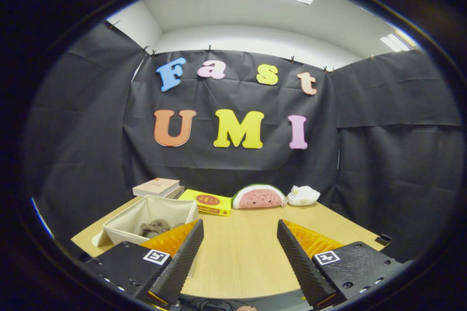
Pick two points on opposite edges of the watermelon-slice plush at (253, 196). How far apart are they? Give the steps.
Real size ≈ 28.4 cm
Edge pixels: (233, 198), (284, 195)
Size in pixels = √((284 − 233)² + (198 − 195)²) = 51 px
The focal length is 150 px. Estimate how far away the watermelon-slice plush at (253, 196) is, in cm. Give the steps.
Depth = focal length × real size / size in pixels = 150 × 28.4 / 51 = 83.5 cm
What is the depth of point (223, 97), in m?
1.088
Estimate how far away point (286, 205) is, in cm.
85.4
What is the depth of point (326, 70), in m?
1.231
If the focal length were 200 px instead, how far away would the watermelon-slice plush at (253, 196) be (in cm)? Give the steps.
Depth = focal length × real size / size in pixels = 200 × 28.4 / 51 = 111.4 cm
